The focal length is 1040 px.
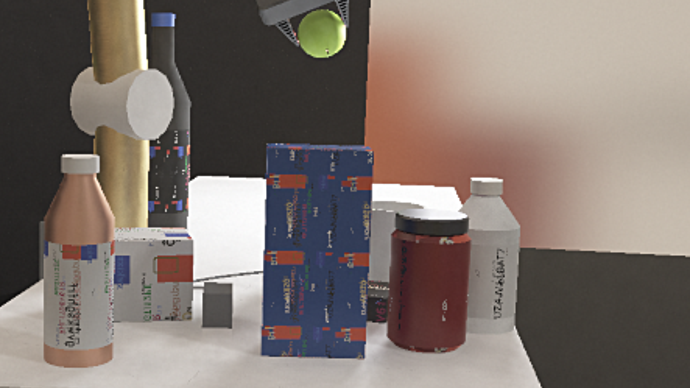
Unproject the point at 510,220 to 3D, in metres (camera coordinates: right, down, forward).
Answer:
(0.155, 0.025, 0.998)

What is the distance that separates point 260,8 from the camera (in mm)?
1421

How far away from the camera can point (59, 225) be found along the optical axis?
0.817m

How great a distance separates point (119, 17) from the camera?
43.94 inches

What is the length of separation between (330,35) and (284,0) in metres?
0.105

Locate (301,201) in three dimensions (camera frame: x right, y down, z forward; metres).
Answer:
(-0.037, 0.007, 0.874)

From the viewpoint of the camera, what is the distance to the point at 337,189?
2.873 feet

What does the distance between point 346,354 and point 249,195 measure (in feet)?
3.124

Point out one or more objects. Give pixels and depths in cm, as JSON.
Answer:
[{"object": "box", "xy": [316, 250], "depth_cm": 88.1}, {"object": "bottle", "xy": [78, 270], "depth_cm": 82.1}, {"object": "block", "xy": [217, 304], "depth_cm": 96.8}]

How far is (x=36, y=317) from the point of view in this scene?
976 millimetres

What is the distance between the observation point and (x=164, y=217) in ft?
4.445

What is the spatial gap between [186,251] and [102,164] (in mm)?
228

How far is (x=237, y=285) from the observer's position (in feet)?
3.751

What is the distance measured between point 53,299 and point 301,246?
20.9 cm

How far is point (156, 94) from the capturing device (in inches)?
45.38
